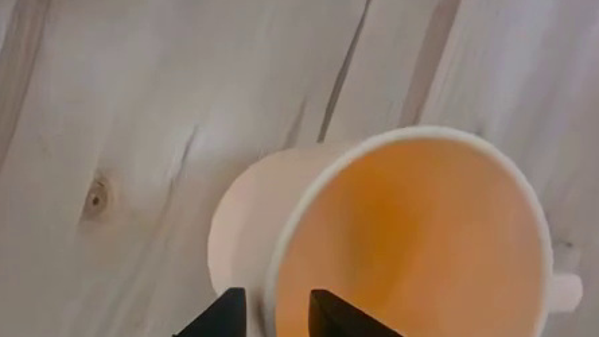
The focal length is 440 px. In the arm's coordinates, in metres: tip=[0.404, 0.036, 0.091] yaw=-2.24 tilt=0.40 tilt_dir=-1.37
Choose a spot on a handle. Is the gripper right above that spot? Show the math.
Handle: at (566, 282)
Going straight down, the gripper lands at: (214, 267)
Offset right in the picture ≈ 0.105 m
Offset up in the picture ≈ 0.000 m
Picture right, in the arm's axes = (cos(yaw), sin(yaw)) = (cos(-2.24), sin(-2.24)) = (-0.620, -0.784)
Picture up, in the arm's axes = (-sin(yaw), cos(yaw)) = (0.784, -0.620)
Move = offset right × picture right + offset up × picture up = 0.105 × (-0.620, -0.784) + 0.000 × (0.784, -0.620) = (-0.065, -0.082) m
Goal = tip + move = (0.404, 0.036) + (-0.065, -0.082) = (0.339, -0.046) m
Length of the move = √((-0.065)² + (-0.082)²) = 0.105 m
Lined up (within 0.02 m)? 0.105 ≥ 0.02, so no
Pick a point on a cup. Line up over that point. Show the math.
Cup: at (395, 220)
Going straight down, the gripper lands at: (214, 267)
Offset right in the picture ≈ 0.062 m
Offset up in the picture ≈ 0.020 m
Picture right, in the arm's axes = (cos(yaw), sin(yaw)) = (cos(-2.24), sin(-2.24)) = (-0.620, -0.784)
Picture up, in the arm's axes = (-sin(yaw), cos(yaw)) = (0.784, -0.620)
Move = offset right × picture right + offset up × picture up = 0.062 × (-0.620, -0.784) + 0.020 × (0.784, -0.620) = (-0.023, -0.061) m
Goal = tip + move = (0.404, 0.036) + (-0.023, -0.061) = (0.381, -0.025) m
Length of the move = √((-0.023)² + (-0.061)²) = 0.065 m
Already lined up (within 0.02 m)? 0.065 ≥ 0.02, so no
